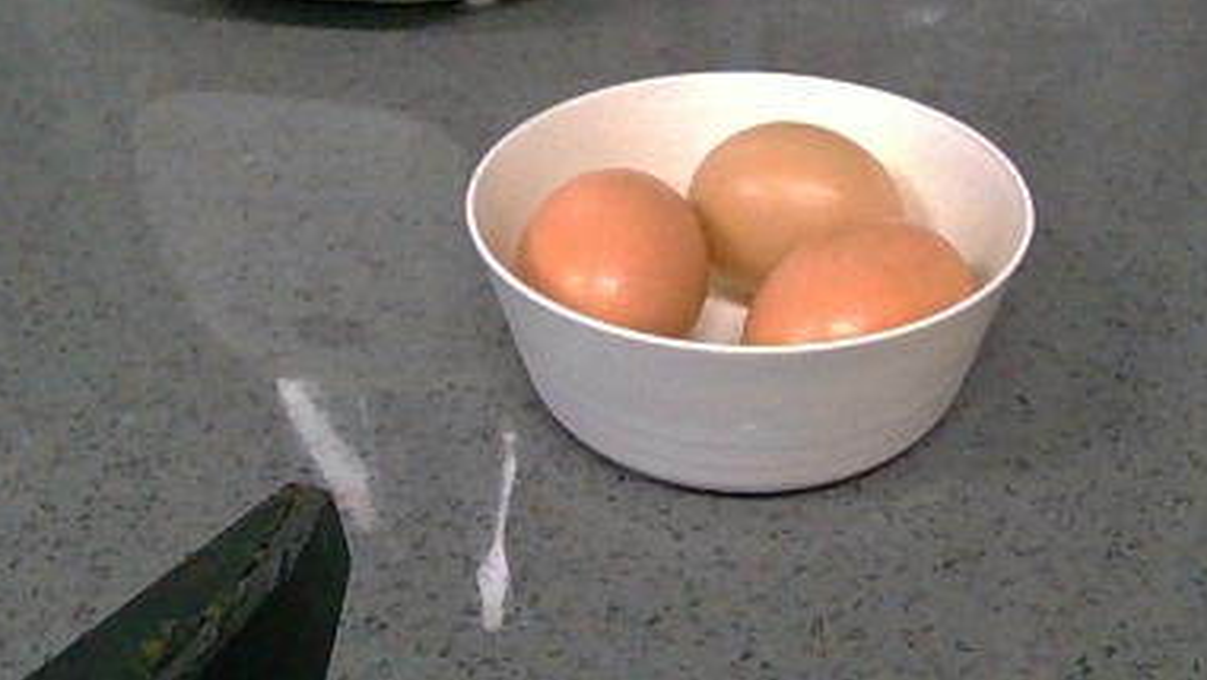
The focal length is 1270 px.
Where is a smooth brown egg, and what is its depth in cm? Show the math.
Location: (875, 274)
Edges: (752, 307), (962, 254)
Apparent span = sqrt((962 - 752)^2 + (307 - 254)^2) = 217 px
Real span ≈ 4.5 cm
Depth = focal length * real span / apparent span = 1270 * 4.5 / 217 = 26.3 cm
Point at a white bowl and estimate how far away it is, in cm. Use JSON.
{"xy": [706, 414], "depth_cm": 23.2}
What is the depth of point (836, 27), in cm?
48.3
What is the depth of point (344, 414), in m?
0.27
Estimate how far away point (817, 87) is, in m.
0.31
